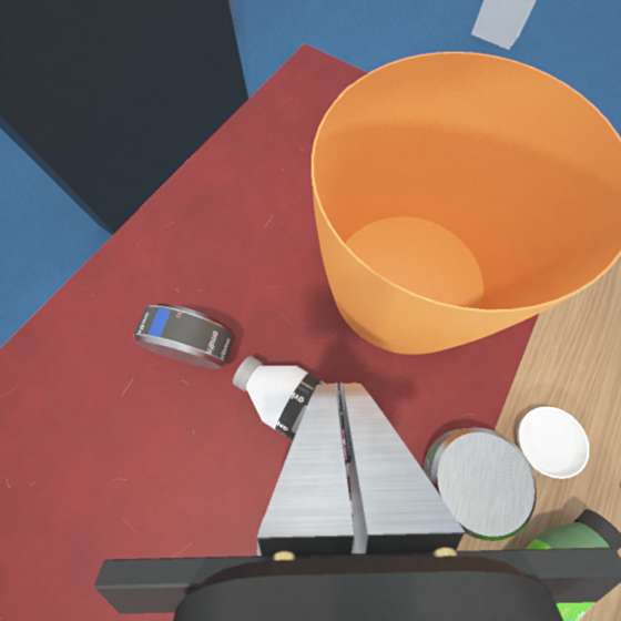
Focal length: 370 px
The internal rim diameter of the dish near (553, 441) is 5.7 centimeters.
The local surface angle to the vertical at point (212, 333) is 40 degrees.
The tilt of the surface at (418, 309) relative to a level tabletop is 88 degrees.
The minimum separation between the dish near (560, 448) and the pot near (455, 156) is 8.5 centimeters.
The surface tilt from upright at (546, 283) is 5 degrees.
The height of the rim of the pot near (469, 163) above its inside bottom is 17.7 centimeters.
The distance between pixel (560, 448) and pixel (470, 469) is 10.2 centimeters.
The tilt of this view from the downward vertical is 20 degrees.
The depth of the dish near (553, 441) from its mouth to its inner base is 1.0 centimeters.
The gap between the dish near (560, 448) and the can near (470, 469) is 0.8 centimeters.
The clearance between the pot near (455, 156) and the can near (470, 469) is 7.0 centimeters.
